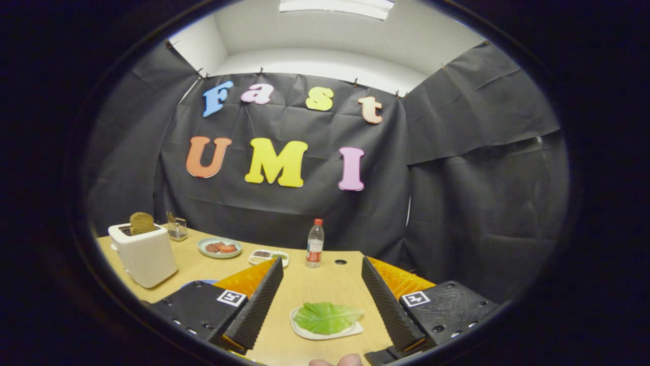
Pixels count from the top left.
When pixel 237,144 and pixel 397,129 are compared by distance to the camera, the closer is pixel 237,144.
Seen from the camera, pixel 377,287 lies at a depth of 9.0 cm.
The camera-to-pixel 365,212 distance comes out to 99.7 cm.
